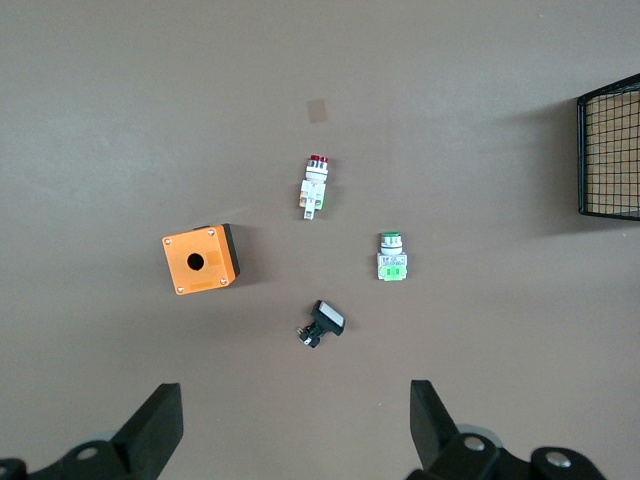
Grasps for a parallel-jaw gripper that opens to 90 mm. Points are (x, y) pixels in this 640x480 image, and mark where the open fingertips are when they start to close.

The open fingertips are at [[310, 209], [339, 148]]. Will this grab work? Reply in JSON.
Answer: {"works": false, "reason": "finger_hits_object"}

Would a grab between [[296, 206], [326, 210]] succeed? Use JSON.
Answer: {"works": true}

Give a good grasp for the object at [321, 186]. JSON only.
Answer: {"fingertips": [[295, 184], [332, 190]]}

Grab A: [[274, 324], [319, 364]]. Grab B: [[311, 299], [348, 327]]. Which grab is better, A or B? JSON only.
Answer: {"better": "B", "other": "misses"}

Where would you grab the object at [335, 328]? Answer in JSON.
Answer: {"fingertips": [[303, 297], [347, 339]]}

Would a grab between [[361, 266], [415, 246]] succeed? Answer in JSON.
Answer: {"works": true}

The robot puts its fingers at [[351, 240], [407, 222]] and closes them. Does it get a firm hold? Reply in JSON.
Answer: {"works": false, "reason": "slips"}

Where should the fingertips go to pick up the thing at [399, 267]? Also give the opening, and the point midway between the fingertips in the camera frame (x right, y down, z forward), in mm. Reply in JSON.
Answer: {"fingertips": [[369, 255], [411, 253]], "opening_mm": 58, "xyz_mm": [94, 14, 541]}

